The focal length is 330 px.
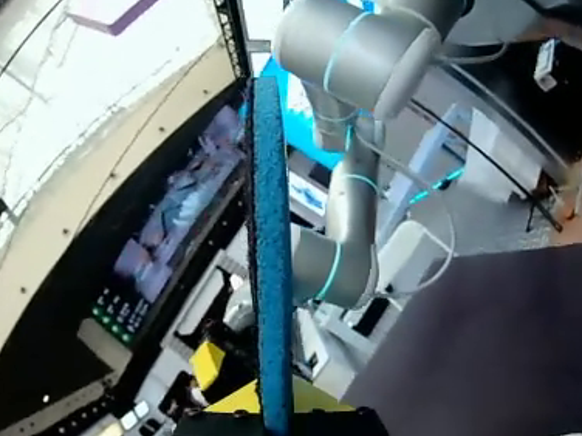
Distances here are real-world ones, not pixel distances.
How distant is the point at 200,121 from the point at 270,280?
6788 mm

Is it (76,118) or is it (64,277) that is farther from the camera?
(64,277)

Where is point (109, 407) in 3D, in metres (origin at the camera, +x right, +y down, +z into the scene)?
(-4.121, 4.159, 5.619)

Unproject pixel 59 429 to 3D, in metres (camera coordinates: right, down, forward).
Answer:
(-4.811, 4.201, 4.410)

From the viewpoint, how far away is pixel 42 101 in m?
3.81

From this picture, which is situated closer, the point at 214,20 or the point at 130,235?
the point at 214,20

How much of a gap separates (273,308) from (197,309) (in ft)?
22.59

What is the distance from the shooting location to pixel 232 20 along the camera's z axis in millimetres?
4715

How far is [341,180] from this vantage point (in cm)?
61.3

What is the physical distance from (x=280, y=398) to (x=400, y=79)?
0.34 metres

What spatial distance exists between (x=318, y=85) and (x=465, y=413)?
54.0 cm

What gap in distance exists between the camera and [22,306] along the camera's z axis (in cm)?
422.8

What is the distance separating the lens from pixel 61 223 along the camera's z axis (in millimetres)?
4801

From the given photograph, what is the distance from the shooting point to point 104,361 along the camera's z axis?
5.86 metres

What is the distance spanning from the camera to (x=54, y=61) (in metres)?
3.55

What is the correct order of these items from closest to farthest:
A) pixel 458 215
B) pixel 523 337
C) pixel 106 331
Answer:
1. pixel 523 337
2. pixel 458 215
3. pixel 106 331

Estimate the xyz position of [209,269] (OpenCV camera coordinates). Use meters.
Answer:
(-1.678, 1.055, 6.559)

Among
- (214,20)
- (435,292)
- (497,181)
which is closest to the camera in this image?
(435,292)

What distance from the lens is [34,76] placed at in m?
3.44

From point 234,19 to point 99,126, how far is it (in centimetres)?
291.4

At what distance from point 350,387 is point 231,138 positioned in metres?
6.22

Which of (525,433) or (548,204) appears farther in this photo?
(548,204)

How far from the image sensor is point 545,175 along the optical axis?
1.59 metres
